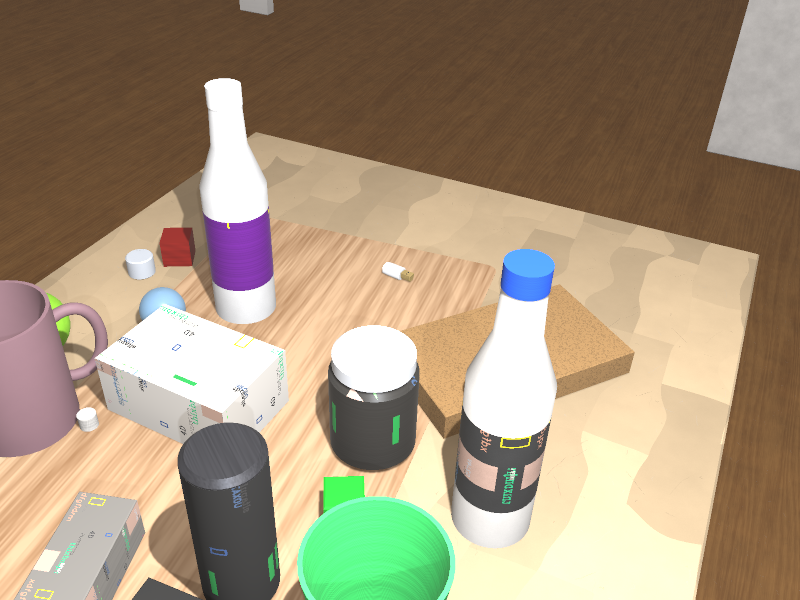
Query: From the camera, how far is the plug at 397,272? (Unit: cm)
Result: 84.7cm.
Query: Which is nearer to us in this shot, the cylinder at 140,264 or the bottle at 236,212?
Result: The bottle.
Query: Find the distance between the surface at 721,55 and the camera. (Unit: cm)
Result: 343.0cm.
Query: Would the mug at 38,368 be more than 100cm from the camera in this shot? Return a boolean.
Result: False
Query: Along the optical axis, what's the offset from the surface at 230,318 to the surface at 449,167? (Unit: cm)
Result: 174.8cm.
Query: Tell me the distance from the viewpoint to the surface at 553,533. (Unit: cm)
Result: 59.9cm.
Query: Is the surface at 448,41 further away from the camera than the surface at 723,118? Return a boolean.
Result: True
